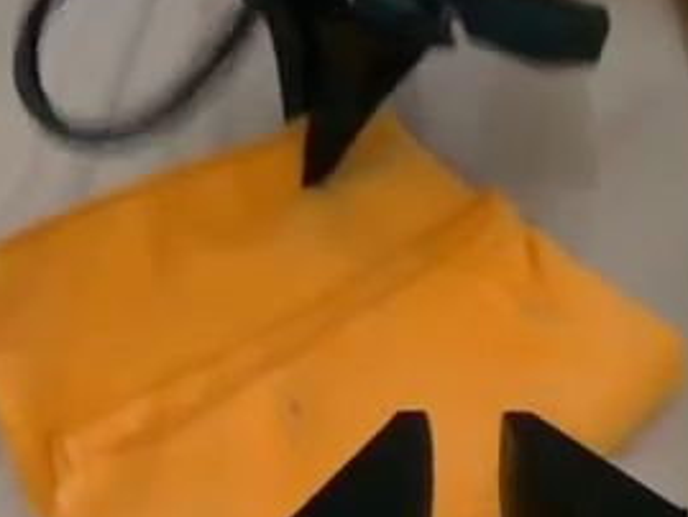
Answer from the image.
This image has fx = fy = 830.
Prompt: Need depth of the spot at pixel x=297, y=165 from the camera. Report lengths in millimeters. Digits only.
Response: 332

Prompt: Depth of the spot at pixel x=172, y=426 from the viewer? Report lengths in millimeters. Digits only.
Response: 278

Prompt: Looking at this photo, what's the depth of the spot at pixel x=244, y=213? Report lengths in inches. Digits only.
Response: 12.7

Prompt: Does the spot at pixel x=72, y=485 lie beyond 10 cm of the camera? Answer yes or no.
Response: Yes

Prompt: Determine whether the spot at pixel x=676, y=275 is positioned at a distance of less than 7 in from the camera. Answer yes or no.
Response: No

